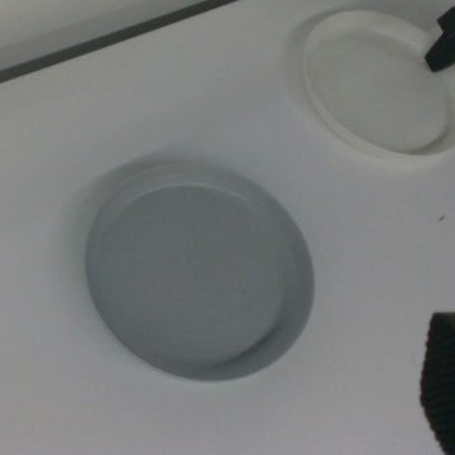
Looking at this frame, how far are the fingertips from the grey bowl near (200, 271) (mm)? approx. 342 mm
